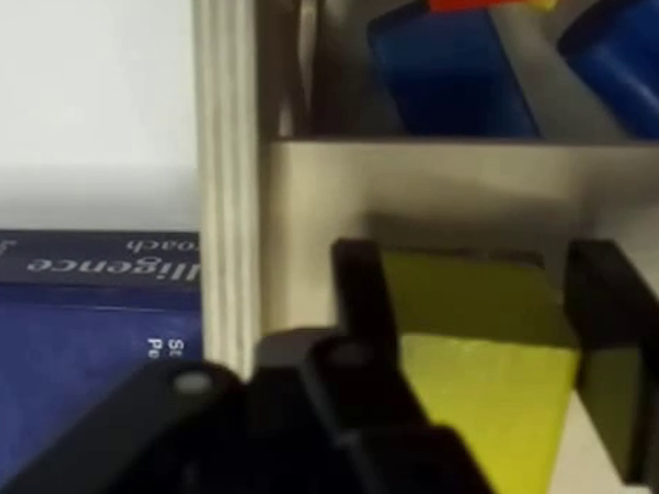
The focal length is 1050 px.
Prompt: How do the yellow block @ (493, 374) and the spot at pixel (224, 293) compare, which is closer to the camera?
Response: The yellow block @ (493, 374).

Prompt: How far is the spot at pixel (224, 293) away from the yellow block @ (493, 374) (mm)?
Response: 54 mm.

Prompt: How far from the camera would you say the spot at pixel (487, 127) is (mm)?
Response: 270 mm.

